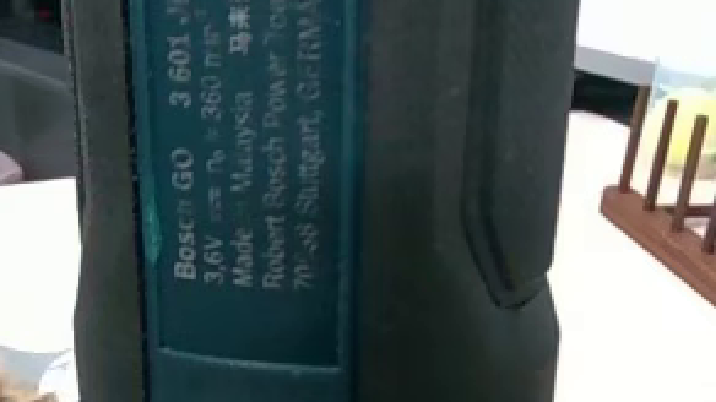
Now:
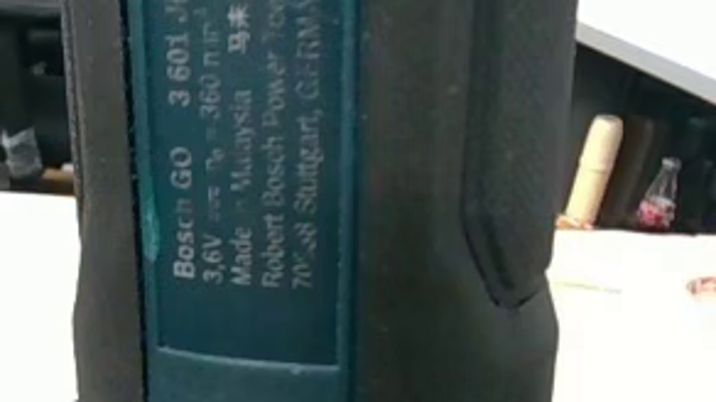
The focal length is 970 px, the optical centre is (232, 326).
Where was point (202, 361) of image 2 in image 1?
moved
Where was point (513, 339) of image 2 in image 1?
on the gripper
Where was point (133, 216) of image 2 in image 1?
on the gripper
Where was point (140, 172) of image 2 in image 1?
on the gripper
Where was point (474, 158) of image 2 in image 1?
on the gripper
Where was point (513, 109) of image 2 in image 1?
on the gripper
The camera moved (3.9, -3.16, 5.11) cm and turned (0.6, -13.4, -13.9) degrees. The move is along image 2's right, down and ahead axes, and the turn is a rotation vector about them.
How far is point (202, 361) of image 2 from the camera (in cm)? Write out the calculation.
Match in image 1: it moved, so can't triangulate
Estimated depth ≈ 6.4 cm
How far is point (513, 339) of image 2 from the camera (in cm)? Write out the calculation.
Match in image 1: it moves with the camera, so can't triangulate
Estimated depth ≈ 6.6 cm
